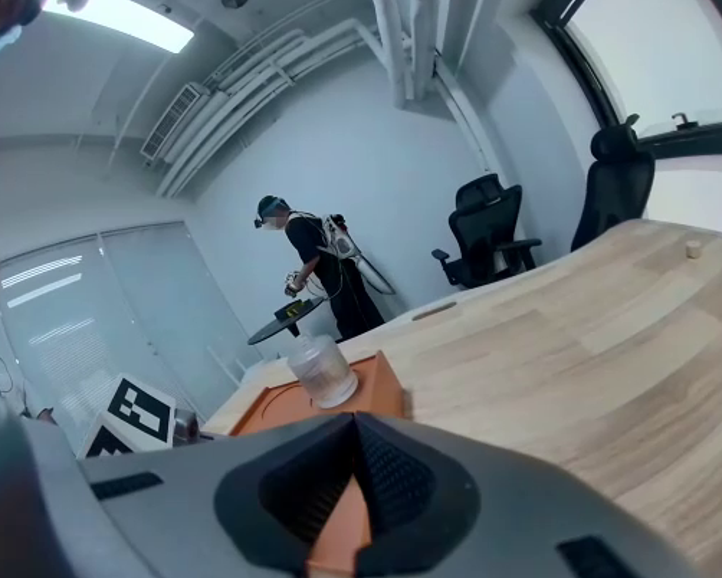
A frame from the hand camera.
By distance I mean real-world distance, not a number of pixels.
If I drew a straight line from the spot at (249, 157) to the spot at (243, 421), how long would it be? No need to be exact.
2.6 metres

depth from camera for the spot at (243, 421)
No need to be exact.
0.3 metres

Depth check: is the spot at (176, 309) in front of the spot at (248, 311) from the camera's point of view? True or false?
True

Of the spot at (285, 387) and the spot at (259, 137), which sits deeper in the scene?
The spot at (259, 137)

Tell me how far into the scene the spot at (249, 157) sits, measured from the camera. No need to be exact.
2.0 metres

